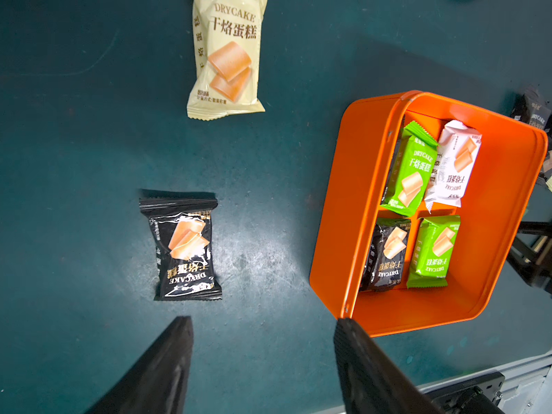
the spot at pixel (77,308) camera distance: 165 millimeters.
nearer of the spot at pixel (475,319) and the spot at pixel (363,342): The spot at pixel (363,342).
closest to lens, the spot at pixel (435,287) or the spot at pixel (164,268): The spot at pixel (164,268).
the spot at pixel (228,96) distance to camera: 148 millimeters.
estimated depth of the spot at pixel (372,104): 173 millimeters.
